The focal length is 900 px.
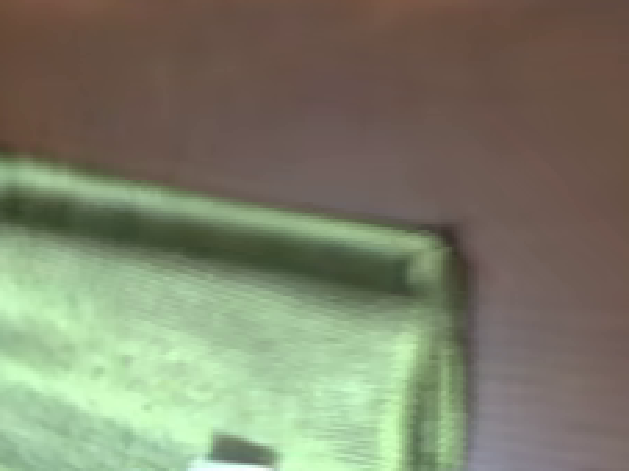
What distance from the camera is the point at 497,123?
23.9 cm

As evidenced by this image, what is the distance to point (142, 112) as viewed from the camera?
277 millimetres

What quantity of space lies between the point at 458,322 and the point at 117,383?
0.360ft

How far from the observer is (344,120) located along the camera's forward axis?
25.4 centimetres

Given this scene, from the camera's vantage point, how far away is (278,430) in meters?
0.266

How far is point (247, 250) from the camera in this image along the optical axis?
0.269m

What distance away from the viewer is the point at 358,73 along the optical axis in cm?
25.1

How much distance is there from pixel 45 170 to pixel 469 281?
141 millimetres

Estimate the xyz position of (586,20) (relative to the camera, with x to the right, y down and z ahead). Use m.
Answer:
(0.068, -0.054, 0.228)

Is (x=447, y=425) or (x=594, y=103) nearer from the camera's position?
(x=594, y=103)

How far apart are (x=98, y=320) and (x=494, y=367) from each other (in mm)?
122

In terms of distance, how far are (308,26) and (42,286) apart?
117 mm

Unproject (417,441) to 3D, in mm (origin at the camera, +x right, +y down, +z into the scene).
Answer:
(28, 58, 250)

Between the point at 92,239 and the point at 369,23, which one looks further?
the point at 92,239

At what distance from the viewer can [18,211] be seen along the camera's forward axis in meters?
0.291

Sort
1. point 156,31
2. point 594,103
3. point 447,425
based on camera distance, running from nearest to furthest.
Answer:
point 594,103 → point 447,425 → point 156,31

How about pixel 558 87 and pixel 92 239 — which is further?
pixel 92 239

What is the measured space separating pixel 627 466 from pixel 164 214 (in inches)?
5.92

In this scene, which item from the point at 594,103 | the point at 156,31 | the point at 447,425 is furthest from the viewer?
the point at 156,31

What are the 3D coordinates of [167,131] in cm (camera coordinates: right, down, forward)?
(-4.5, -3.2, 27.5)

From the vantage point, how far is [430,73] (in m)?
0.244

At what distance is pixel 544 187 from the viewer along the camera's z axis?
9.30 inches

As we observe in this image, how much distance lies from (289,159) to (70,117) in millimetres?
77
